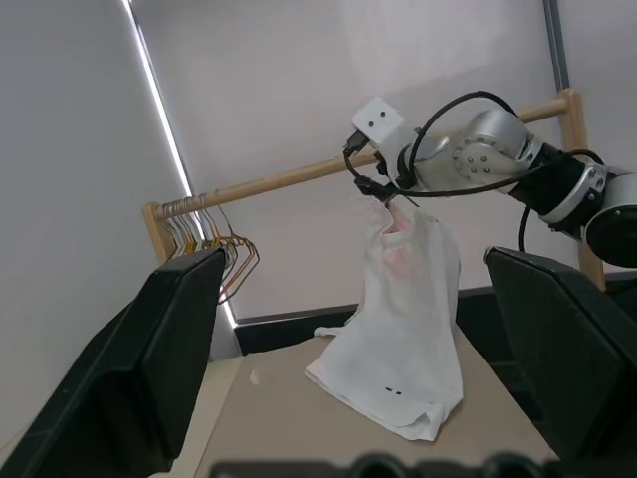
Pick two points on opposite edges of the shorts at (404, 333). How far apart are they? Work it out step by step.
Actual size: about 26.9 cm
Opposite edges: (362, 413), (454, 241)
Size in the image = sqrt((454 - 362)^2 + (413 - 241)^2) = 195 px
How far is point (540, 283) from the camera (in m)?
0.080
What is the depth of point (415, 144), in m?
0.393
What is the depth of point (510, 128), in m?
0.336
